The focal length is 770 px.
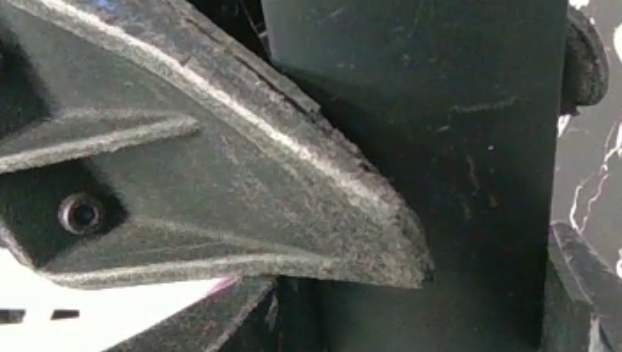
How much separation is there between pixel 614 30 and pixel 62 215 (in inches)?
14.48

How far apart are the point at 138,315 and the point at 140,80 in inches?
15.27

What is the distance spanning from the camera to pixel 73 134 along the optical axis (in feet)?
0.409

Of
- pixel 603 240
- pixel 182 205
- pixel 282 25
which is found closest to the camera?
pixel 282 25

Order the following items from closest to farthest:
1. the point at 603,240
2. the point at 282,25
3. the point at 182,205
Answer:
the point at 282,25 < the point at 182,205 < the point at 603,240

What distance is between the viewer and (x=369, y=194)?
9.2cm

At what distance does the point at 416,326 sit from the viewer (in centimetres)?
12.5

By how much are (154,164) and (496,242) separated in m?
0.053

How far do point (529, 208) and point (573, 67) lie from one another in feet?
0.073

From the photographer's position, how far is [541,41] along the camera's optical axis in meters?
0.097

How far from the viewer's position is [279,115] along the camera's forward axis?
95 millimetres

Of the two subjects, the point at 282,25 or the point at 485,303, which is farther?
the point at 485,303

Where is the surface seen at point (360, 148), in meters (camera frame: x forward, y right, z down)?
(0.107, 0.007, -0.004)

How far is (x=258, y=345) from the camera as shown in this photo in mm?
100

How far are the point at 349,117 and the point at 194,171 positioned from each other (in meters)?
0.024

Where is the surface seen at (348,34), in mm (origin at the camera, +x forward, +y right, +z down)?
(97, 5, -18)

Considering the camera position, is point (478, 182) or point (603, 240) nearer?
point (478, 182)

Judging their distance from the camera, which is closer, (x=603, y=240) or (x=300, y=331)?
(x=300, y=331)

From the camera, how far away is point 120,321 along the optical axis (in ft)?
1.555

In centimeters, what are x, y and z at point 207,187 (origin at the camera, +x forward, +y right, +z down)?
(11.4, -1.4, 0.2)

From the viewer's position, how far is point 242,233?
115 millimetres

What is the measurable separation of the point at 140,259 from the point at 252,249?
0.022 metres

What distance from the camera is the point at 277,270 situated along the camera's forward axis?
0.113 meters
